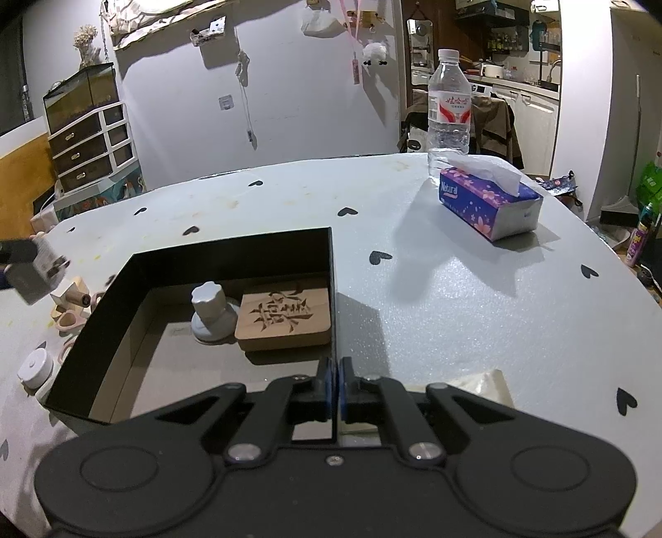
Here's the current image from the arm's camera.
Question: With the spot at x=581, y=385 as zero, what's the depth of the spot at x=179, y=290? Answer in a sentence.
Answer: The camera's distance to the spot at x=179, y=290 is greater than its distance to the spot at x=581, y=385 by 10.4 cm.

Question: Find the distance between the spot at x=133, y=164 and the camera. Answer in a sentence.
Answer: Along the camera's viewing axis, the spot at x=133, y=164 is 105.5 cm out.

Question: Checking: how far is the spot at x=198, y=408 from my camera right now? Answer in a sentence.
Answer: Measured from the camera, the spot at x=198, y=408 is 7.0 cm away.

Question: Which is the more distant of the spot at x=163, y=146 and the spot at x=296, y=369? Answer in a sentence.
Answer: In terms of distance to the camera, between the spot at x=163, y=146 and the spot at x=296, y=369 the larger belongs to the spot at x=163, y=146.

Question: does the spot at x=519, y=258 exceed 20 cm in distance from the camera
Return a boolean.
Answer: True

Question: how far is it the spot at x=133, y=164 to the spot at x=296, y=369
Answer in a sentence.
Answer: The spot at x=133, y=164 and the spot at x=296, y=369 sit about 134.1 cm from each other.

